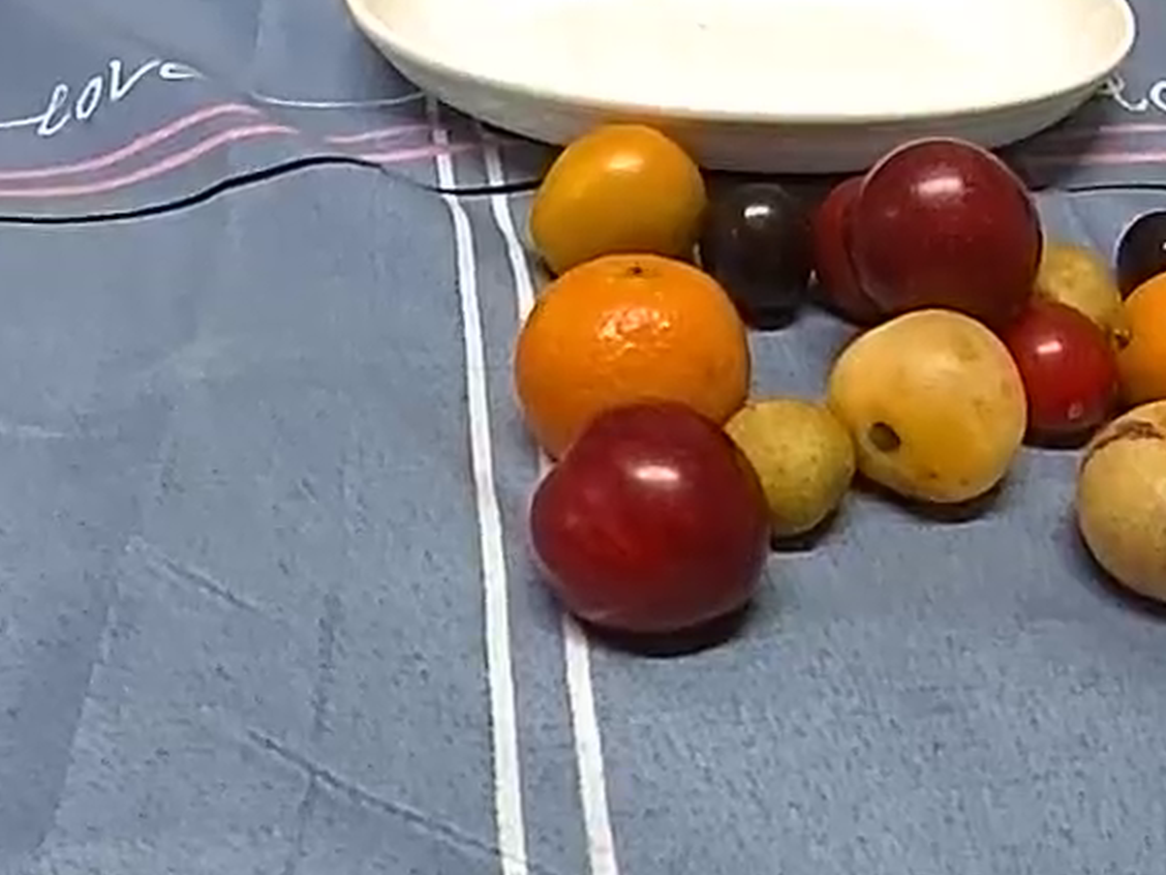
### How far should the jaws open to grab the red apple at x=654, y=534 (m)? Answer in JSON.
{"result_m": 0.038}

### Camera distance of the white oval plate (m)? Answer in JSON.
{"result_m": 0.401}

